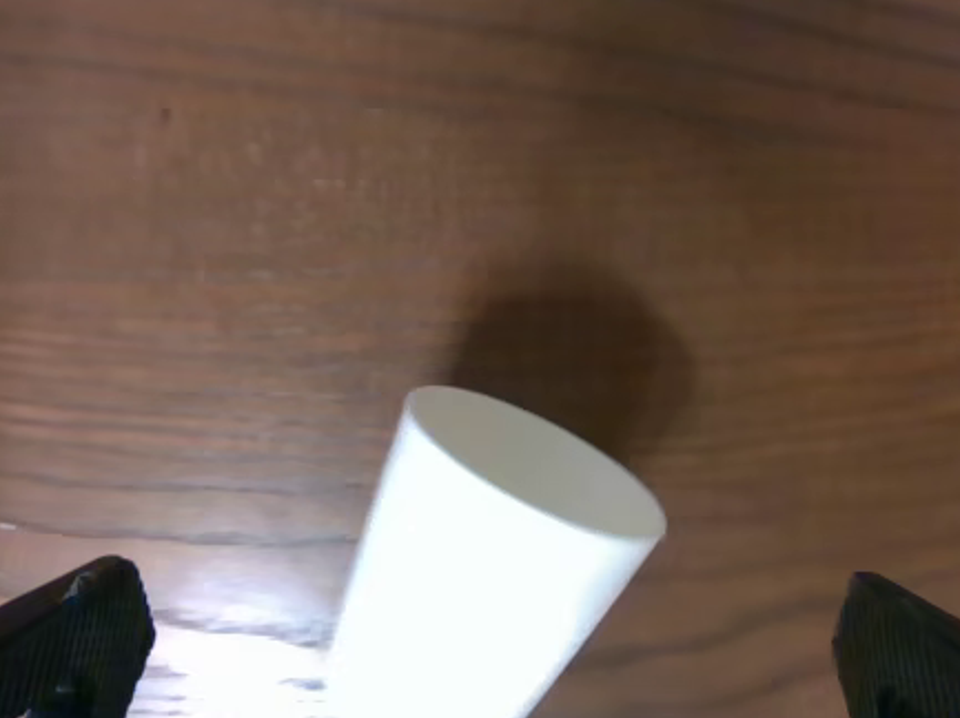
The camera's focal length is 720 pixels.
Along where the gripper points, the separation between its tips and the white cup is 2 inches.
